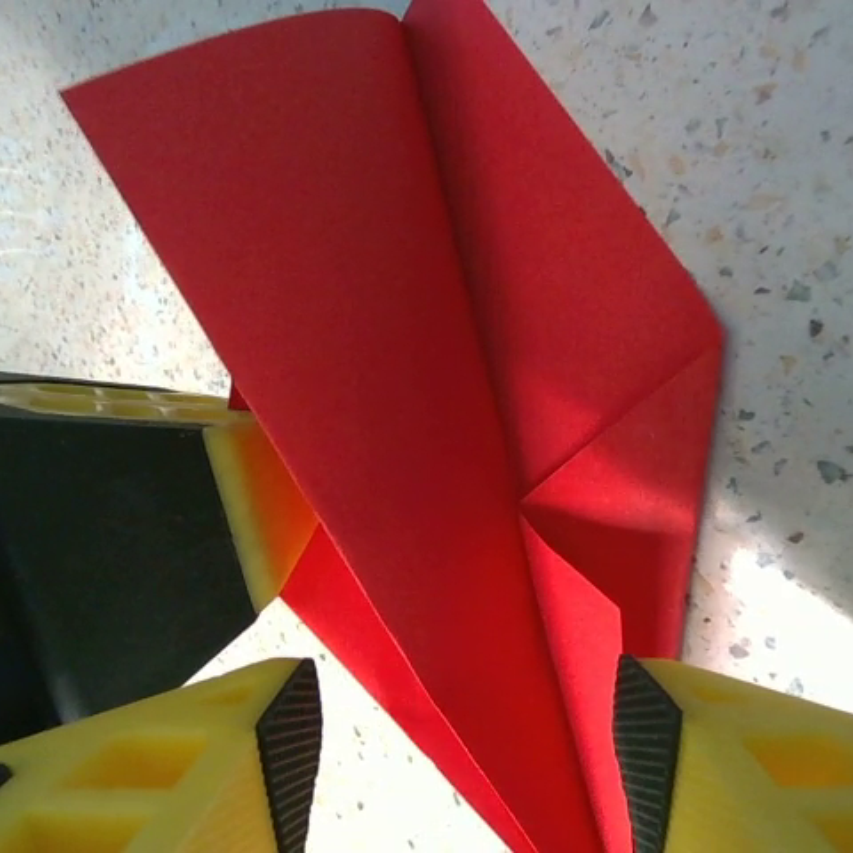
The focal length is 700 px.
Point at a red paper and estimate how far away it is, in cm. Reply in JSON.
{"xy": [468, 347], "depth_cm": 13.3}
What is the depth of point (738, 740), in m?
0.07
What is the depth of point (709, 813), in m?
0.06
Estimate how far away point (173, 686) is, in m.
0.12
